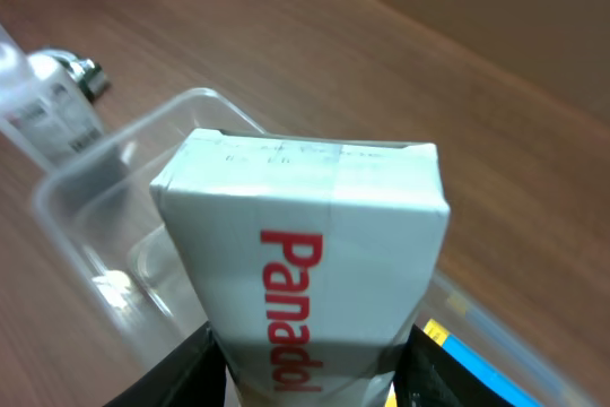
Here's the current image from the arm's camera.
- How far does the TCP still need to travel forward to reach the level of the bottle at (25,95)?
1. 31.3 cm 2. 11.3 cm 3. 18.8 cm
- 3. 18.8 cm
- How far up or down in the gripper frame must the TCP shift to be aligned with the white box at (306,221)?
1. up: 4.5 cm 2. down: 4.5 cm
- 1. up: 4.5 cm
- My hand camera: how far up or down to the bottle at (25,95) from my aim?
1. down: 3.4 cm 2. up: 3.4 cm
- 2. up: 3.4 cm
